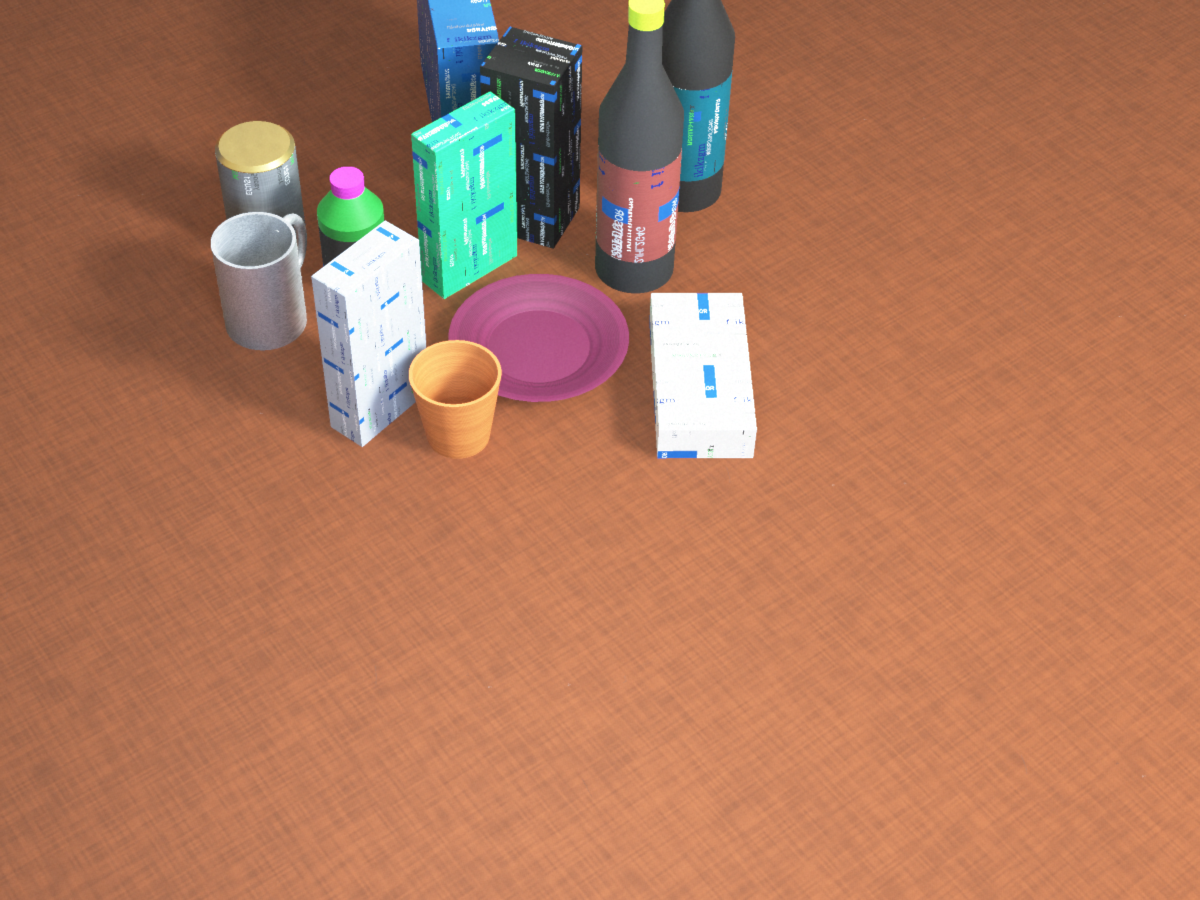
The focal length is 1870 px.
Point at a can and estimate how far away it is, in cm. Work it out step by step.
Pixel: (259, 170)
Endpoints: (251, 121), (263, 211)
Apparent size = √((263 - 251)² + (211 - 121)²) = 91 px
Real size ≈ 8.7 cm
Distance = focal length × real size / apparent size = 1870 × 8.7 / 91 = 178.8 cm
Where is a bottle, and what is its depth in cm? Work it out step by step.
Pixel: (639, 163)
Endpoints: (598, 145), (681, 147)
Apparent size = √((681 - 598)² + (147 - 145)²) = 83 px
Real size ≈ 7.5 cm
Distance = focal length × real size / apparent size = 1870 × 7.5 / 83 = 169.0 cm
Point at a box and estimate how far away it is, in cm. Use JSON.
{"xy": [466, 193], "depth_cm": 170.0}
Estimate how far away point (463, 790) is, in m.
1.42
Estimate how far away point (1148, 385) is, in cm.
171.4
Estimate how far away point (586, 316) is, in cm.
174.7
